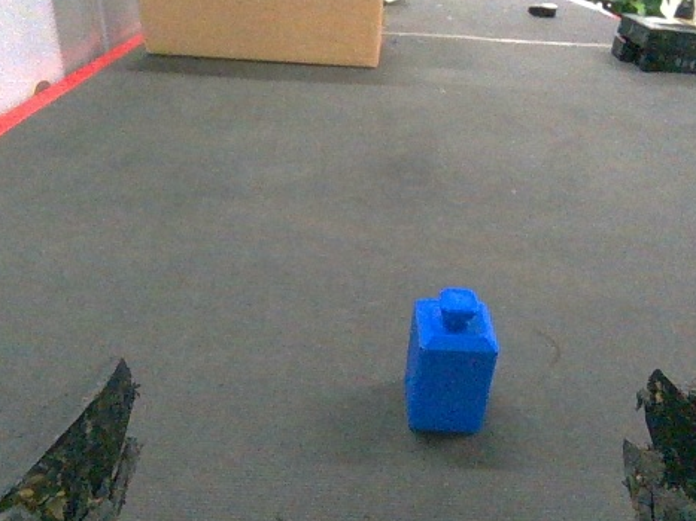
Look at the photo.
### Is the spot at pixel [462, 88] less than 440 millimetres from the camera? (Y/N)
N

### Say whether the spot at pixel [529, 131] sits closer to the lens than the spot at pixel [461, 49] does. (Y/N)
Y

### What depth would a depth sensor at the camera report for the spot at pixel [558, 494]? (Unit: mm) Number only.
341

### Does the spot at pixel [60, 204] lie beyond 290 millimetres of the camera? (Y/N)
Y

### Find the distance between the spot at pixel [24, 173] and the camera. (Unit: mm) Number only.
684

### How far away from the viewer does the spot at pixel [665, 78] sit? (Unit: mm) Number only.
1198

